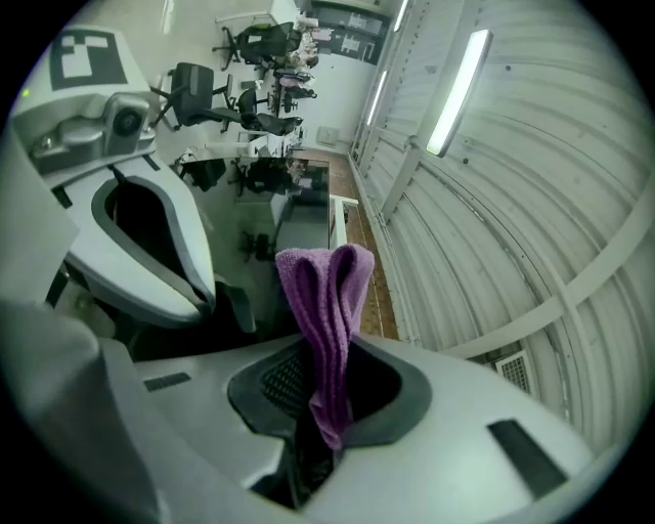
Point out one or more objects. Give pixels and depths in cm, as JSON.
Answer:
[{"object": "purple microfibre cloth", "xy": [329, 317], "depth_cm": 8.2}]

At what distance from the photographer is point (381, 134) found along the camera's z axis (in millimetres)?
2868

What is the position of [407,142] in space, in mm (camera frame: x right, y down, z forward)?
(779, -1199, 1281)

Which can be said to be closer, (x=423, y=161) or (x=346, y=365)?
(x=346, y=365)

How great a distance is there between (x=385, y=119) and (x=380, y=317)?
152.74 inches

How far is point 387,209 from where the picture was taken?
2205 mm

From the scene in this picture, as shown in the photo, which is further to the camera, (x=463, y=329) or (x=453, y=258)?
(x=453, y=258)

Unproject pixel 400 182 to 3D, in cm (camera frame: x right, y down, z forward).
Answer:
(92.5, -103.1, 187.6)

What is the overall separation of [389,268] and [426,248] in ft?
1.496

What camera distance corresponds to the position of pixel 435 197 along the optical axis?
1.397 metres

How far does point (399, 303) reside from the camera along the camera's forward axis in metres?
1.329

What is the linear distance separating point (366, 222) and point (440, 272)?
48.81 inches

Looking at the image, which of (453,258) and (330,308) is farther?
(453,258)

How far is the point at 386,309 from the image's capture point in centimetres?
133.6

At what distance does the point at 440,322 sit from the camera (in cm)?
114.1

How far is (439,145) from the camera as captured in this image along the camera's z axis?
855 mm

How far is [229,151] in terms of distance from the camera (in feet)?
7.203

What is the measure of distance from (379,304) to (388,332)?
26.1cm
